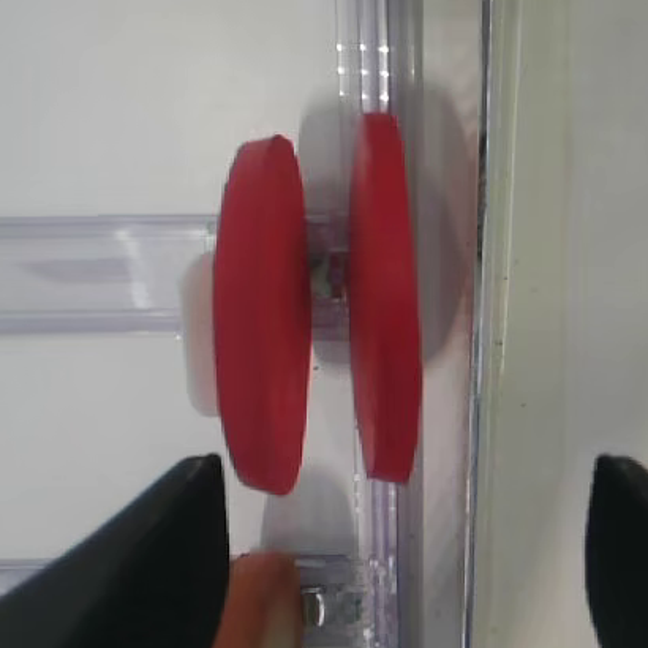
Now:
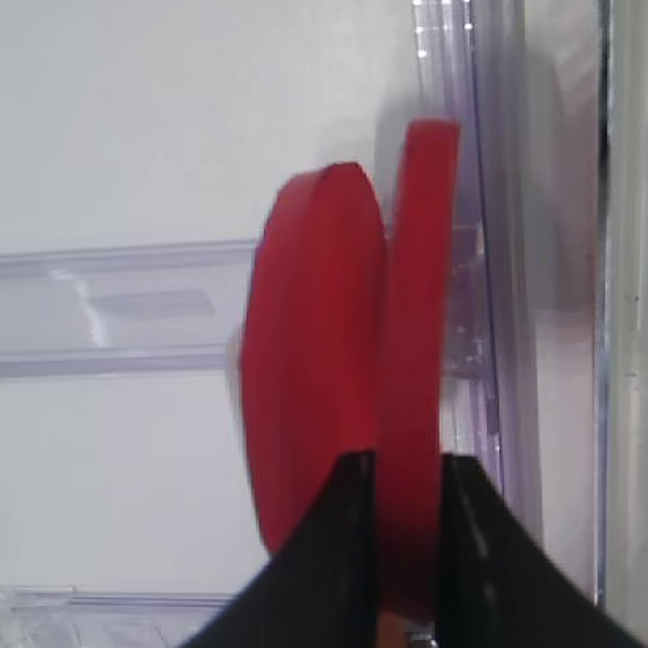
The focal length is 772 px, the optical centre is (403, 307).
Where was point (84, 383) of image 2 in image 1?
[11, 345]
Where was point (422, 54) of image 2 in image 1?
[342, 71]
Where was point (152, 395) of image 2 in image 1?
[77, 358]
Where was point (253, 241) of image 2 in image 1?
[188, 218]
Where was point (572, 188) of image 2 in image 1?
[457, 188]
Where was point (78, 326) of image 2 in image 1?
[12, 290]
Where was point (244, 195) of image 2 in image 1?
[184, 177]
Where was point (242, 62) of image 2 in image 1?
[194, 64]
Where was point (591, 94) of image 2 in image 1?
[474, 114]
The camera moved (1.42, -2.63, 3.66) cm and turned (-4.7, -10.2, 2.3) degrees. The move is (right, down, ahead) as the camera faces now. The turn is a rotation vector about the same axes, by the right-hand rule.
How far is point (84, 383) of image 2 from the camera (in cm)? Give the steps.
Match in image 1: (11, 345)
Lens distortion: small
With the camera's turn undone = (11, 345) rotated by (4.7, 10.2, -2.3) degrees = (172, 293)
Shift in y = 293 - 383 = -90 px
Pixels from centre = 293 - 307 = -14 px
Depth = (focal length · move down - pixels from centre · move ahead) / shift = (772 · (-2.63) - (-14) · 3.66) / (-90) = (-2030.36 - (-51.24)) / (-90) = -1979.12 / (-90) = 22.0 cm
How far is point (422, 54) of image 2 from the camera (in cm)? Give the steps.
Match in image 1: (342, 71)
Lens distortion: small
With the camera's turn undone = (342, 71) rotated by (4.7, 10.2, -2.3) degrees = (469, -1)
Shift in y = -1 - 54 = -55 px
Pixels from centre = -1 - 307 = -308 px
Depth = (focal length · move down - pixels from centre · move ahead) / shift = (772 · (-2.63) - (-308) · 3.66) / (-55) = (-2030.36 - (-1127.28)) / (-55) = -903.08 / (-55) = 16.4 cm
